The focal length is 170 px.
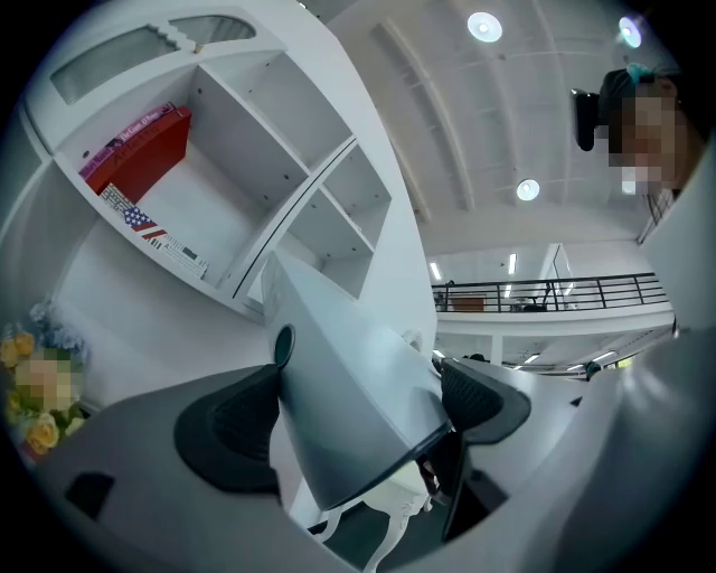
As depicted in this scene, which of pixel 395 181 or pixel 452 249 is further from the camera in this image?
pixel 452 249

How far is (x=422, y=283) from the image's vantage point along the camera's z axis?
5.700 ft

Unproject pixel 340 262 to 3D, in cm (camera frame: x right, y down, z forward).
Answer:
(-7.4, -7.9, 62.2)

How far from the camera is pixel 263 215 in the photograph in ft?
1.628

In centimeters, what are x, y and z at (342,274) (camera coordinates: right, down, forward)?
(-6.1, -3.1, 57.8)

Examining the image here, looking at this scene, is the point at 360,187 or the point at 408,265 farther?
the point at 408,265

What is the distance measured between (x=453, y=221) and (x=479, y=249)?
1310mm

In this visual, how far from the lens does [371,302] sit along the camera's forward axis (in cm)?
96.7

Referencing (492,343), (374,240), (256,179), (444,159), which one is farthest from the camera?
(444,159)

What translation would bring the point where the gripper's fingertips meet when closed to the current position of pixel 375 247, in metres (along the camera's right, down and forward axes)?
(0.042, -0.175, 0.452)

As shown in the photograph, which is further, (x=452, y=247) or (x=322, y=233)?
(x=452, y=247)

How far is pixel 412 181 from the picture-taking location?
4.732m

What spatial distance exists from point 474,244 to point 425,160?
9.825 feet

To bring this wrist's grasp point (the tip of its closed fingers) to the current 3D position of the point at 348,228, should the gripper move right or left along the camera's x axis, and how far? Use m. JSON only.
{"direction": "left", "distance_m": 0.044}

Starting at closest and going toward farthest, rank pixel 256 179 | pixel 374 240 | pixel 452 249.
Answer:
pixel 256 179
pixel 374 240
pixel 452 249

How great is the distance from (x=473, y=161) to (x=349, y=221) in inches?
215.96

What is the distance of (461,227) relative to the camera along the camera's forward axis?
5020mm

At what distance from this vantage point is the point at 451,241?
515.4 centimetres

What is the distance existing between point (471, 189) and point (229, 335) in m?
6.203

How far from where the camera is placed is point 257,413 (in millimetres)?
59

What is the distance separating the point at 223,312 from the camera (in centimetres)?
40.6

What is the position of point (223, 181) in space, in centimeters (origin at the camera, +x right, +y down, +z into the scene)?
(-42.2, -31.4, 38.8)

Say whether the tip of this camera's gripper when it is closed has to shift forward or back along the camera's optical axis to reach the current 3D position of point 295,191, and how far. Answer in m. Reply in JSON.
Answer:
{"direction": "forward", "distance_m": 0.224}

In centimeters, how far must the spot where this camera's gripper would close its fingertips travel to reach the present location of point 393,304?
109.6

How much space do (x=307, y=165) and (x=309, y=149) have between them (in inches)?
2.71

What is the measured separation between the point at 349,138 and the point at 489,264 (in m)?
6.429

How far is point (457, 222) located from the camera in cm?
513.1
